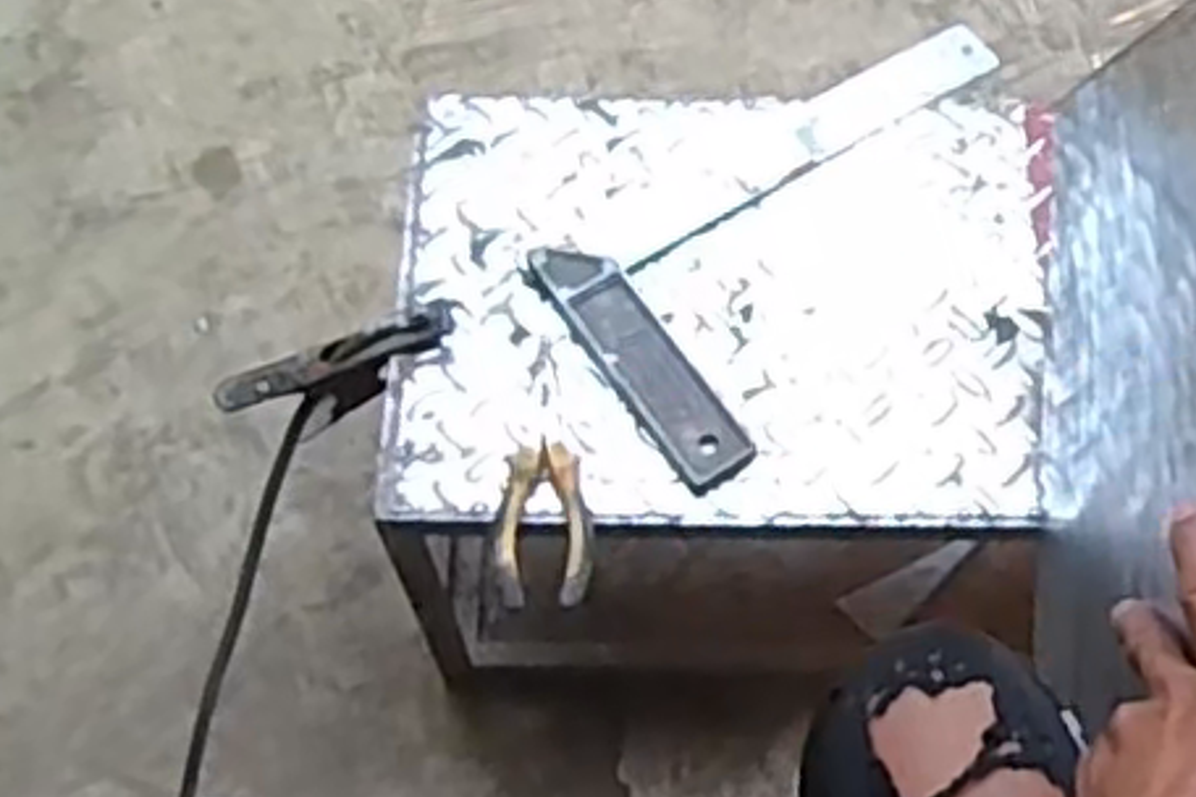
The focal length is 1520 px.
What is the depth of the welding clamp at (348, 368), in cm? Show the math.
Endpoints: (217, 408), (455, 321)
Actual span ~ 15.4 cm
Span in the image = sqrt((455 - 217)**2 + (408 - 321)**2) = 253 px
Depth = focal length * actual span / span in the image = 1520 * 15.4 / 253 = 92.5 cm
